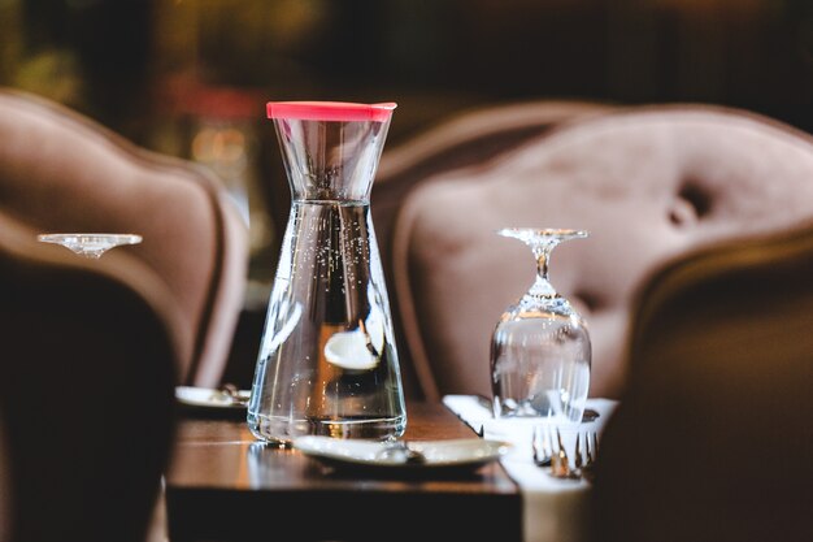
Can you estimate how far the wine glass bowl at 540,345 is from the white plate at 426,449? The white plate at 426,449 and the wine glass bowl at 540,345 sit about 0.25 metres from each other.
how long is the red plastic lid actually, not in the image At full length, the red plastic lid measures close to 0.10 metres.
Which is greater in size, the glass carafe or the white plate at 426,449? Of the two objects, the glass carafe and the white plate at 426,449, the larger is the glass carafe.
